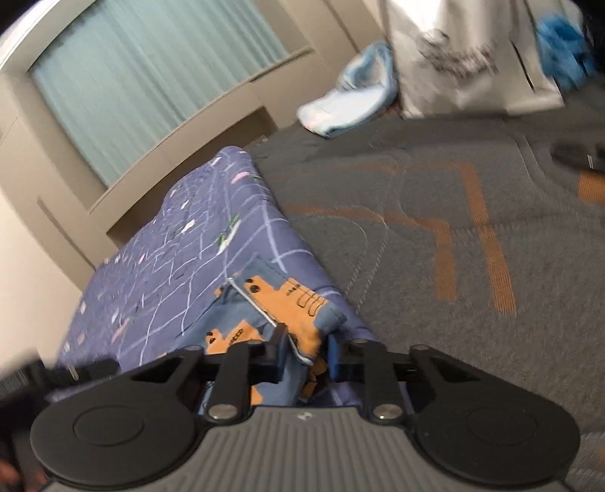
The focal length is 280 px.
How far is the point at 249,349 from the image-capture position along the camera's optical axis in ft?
0.300

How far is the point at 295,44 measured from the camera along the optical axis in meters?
1.499

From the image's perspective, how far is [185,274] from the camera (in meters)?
0.379

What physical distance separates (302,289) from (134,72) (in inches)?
89.79

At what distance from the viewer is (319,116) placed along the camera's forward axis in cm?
78.7

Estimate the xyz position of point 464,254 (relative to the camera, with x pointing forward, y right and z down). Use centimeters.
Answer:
(19.4, 12.2, -0.6)

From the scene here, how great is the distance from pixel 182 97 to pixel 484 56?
6.607 ft

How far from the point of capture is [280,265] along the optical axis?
235 mm

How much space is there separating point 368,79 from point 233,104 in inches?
38.87

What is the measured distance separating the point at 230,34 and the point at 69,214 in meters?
1.707

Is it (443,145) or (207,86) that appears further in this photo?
(207,86)

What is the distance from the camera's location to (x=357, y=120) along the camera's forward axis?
610 millimetres

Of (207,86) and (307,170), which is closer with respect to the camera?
(307,170)

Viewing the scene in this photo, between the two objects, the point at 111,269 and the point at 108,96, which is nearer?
the point at 111,269

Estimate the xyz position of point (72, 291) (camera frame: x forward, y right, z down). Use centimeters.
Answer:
(150.8, -170.8, 21.4)

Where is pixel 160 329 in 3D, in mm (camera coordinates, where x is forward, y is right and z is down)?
(294, -173, 79)

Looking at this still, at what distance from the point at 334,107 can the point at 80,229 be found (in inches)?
69.68

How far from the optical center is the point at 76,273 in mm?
1546

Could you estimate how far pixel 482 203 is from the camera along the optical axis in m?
0.220

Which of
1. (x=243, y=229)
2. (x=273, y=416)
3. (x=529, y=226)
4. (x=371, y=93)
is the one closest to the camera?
(x=273, y=416)

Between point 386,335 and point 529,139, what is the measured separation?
0.307 metres

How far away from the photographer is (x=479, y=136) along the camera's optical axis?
0.303m

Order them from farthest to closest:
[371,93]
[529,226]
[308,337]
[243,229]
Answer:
[371,93] → [243,229] → [529,226] → [308,337]
